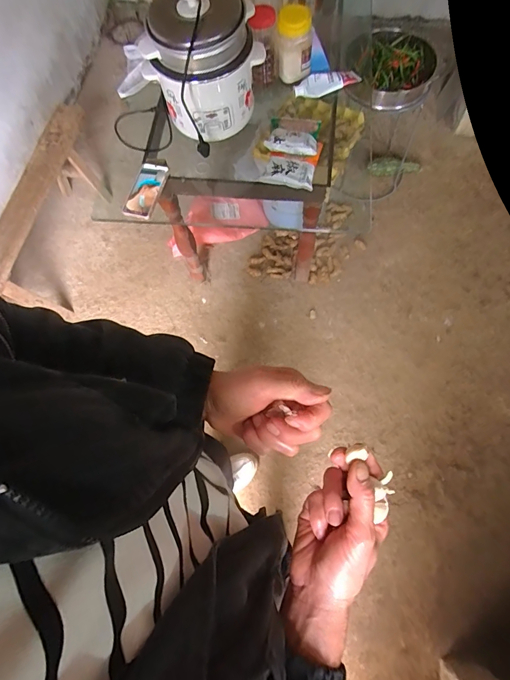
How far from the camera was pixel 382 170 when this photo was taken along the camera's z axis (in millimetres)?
1621

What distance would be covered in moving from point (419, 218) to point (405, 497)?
1124 millimetres

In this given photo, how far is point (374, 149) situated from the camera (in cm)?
168.4

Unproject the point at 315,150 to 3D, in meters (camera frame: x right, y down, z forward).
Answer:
(0.153, -0.483, 0.936)

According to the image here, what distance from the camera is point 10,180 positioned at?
54.06 inches

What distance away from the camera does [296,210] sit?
1.48 metres

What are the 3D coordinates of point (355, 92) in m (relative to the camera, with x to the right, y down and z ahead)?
(0.332, -0.819, 1.214)

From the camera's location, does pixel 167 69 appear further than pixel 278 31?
No

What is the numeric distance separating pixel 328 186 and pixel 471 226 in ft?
3.01

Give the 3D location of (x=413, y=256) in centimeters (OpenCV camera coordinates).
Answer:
(66.0, -34.8, 152.5)

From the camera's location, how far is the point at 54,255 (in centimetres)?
157.4

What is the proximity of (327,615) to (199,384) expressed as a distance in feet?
0.73

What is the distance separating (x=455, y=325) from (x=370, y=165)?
0.80m

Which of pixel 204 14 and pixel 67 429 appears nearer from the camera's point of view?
pixel 67 429

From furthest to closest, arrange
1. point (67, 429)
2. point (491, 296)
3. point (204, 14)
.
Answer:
point (491, 296) → point (204, 14) → point (67, 429)

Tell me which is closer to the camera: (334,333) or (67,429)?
(67,429)

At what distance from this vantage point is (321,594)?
311 mm

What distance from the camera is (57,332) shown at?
33.9 cm

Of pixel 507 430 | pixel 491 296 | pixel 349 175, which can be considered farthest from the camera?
pixel 349 175

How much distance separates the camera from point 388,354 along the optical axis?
1409 mm

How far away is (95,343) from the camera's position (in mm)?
345

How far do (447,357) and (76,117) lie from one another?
63.49 inches

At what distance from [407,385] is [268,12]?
1168 mm
